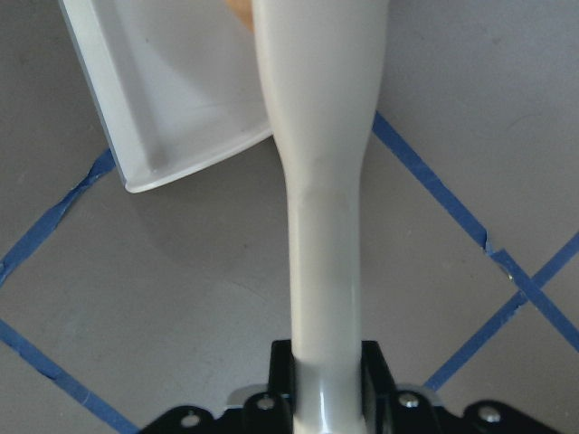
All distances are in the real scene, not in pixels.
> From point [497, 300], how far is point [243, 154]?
0.182 meters.
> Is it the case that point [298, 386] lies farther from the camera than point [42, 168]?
No.
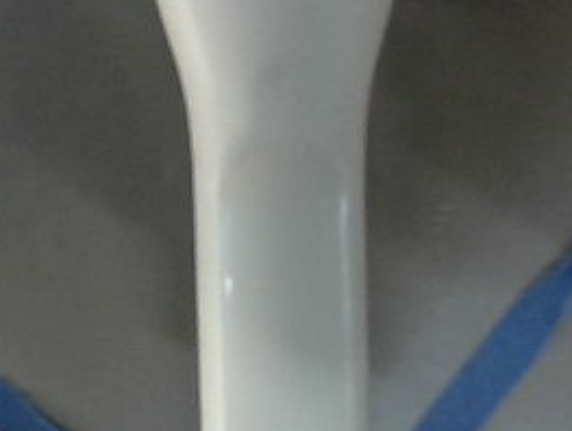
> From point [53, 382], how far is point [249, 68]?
0.093 meters.
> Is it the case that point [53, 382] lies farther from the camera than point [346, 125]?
Yes.
